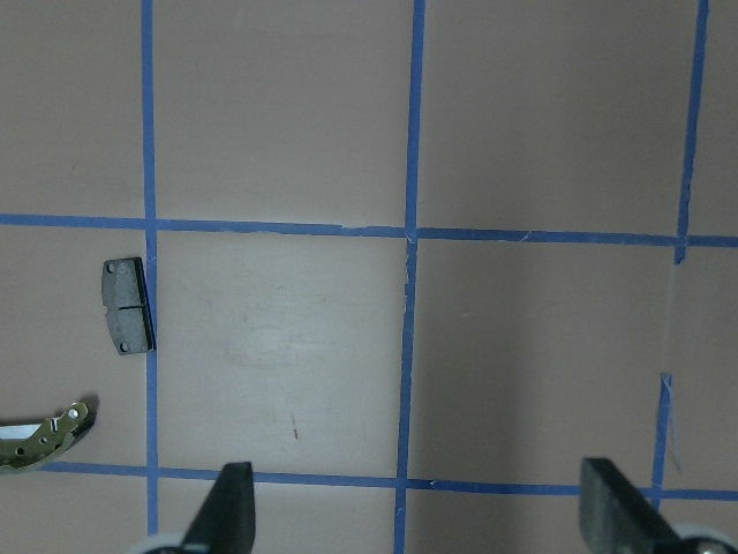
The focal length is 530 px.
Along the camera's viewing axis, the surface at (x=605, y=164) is 473 millimeters out.
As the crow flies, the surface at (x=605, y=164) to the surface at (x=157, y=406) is 470 millimeters.
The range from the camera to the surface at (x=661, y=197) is 475 millimeters.
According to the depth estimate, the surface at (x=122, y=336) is 491 millimeters from the camera.
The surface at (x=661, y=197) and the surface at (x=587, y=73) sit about 128 millimeters from each other.
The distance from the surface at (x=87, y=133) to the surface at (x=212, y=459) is 325 millimeters.
